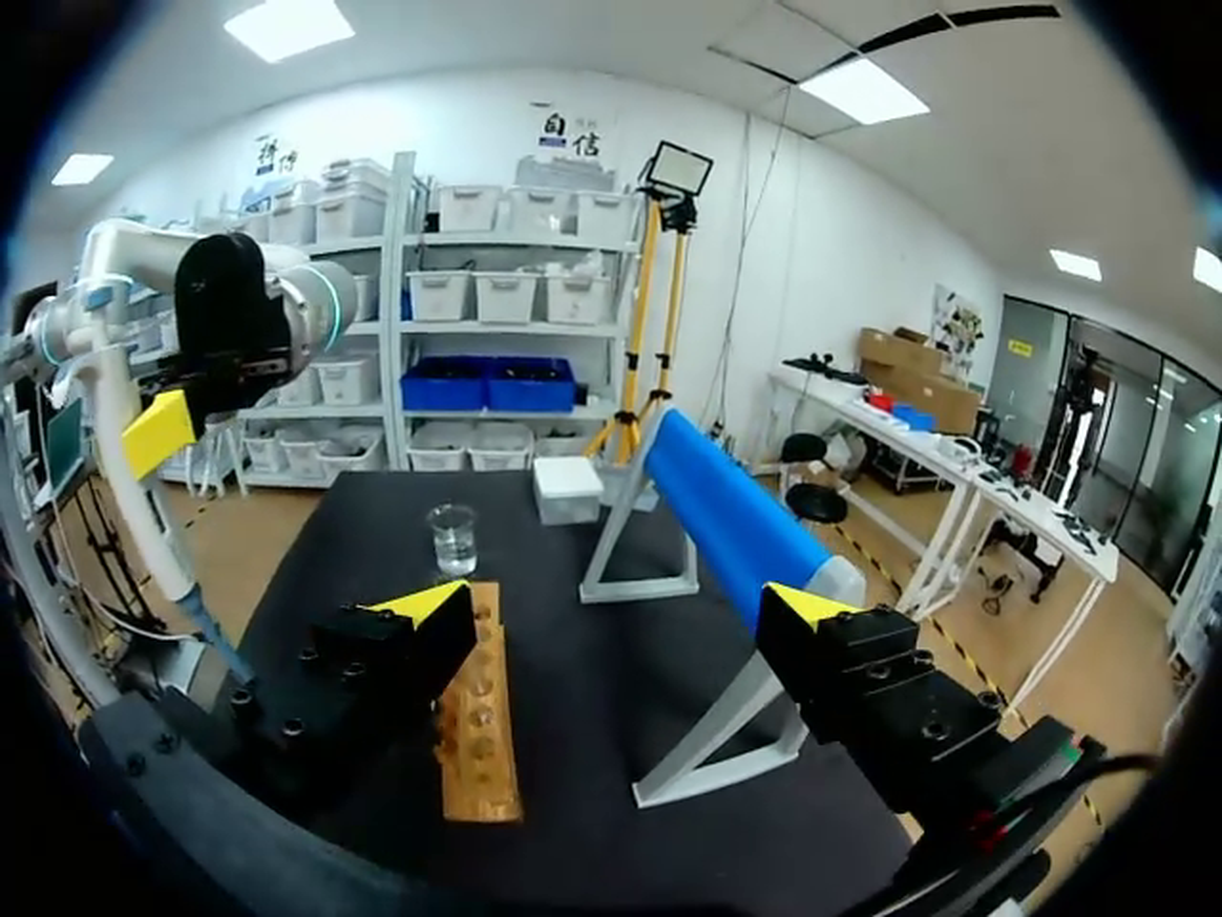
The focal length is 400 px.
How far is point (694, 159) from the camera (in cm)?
141.0
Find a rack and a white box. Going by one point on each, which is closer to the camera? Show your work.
Rack: at (480, 713), depth ≈ 25.1 cm
White box: at (568, 488), depth ≈ 66.0 cm
Compare the depths: 25.1 < 66.0
Answer: rack
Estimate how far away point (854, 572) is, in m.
0.17
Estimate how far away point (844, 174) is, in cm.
230.8
